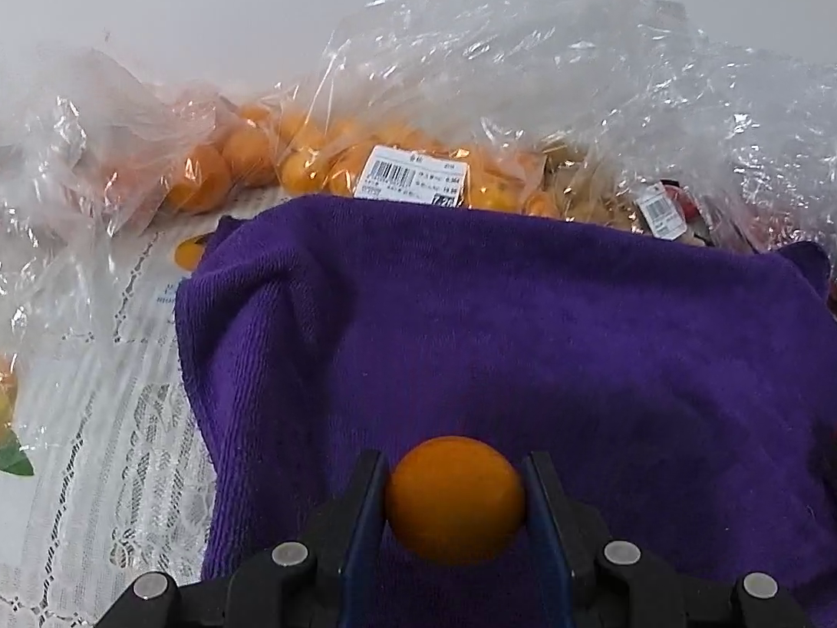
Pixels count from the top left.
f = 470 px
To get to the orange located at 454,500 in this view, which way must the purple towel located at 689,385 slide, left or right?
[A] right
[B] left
B
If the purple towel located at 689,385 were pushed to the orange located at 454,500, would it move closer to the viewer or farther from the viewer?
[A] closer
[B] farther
A
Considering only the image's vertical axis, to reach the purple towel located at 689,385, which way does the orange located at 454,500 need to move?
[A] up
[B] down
A
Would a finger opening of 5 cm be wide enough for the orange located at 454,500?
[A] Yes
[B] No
A
